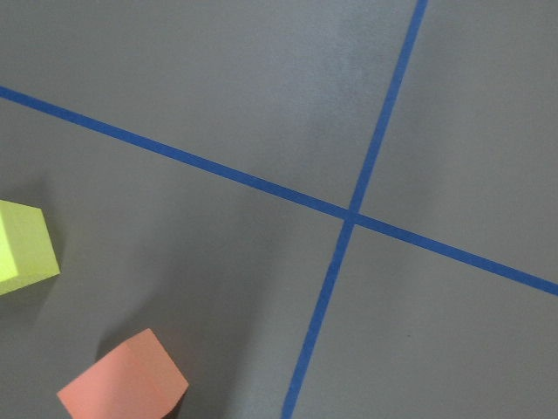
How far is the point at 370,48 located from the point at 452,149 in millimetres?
125

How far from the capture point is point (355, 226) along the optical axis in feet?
1.206

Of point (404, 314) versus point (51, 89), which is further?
point (51, 89)

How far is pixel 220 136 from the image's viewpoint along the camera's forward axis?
1.246 ft

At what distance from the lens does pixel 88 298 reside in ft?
1.186

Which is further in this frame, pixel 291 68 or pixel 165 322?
pixel 291 68

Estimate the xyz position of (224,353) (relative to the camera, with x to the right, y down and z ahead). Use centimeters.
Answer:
(-4.8, 12.9, 35.5)

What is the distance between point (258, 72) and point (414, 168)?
17.3 centimetres

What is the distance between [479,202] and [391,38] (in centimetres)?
17.7

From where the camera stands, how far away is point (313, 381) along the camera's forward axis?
0.351 m

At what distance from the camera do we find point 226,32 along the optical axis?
0.393 m

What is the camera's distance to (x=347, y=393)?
34.9 centimetres

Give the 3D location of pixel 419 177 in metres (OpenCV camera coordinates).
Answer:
(0.130, -0.028, 0.373)

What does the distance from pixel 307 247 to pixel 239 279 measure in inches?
2.68

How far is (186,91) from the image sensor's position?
15.20 inches

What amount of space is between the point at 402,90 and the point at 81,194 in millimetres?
317

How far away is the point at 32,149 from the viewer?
1.248 ft

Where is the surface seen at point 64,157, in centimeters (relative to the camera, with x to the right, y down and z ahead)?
(-20.3, -4.8, 37.9)

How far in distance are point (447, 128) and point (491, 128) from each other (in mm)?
41

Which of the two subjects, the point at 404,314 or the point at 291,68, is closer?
the point at 404,314

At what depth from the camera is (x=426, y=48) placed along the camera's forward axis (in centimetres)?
38.9
